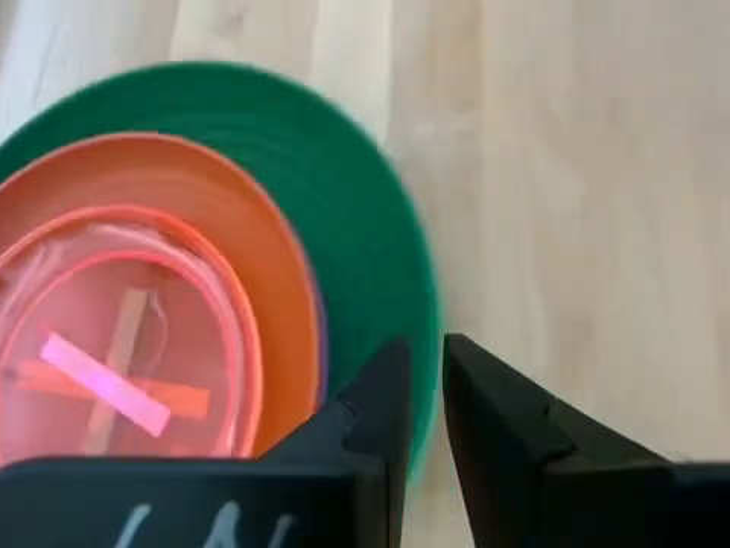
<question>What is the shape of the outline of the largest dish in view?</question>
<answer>Round.</answer>
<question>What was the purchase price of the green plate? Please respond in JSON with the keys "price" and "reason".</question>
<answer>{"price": null, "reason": "The purchase price cannot be determined from the photo."}</answer>
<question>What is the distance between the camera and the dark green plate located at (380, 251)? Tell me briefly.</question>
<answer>Roughly 7.7 in from the viewpoint.</answer>
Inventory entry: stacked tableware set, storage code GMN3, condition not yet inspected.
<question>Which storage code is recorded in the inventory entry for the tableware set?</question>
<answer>GMN3</answer>
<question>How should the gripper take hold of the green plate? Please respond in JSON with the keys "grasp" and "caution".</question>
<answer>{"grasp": "Close the jaws on the exposed rim of the plate.", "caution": "Keep the plate level, since other items are resting on it and could slide off."}</answer>
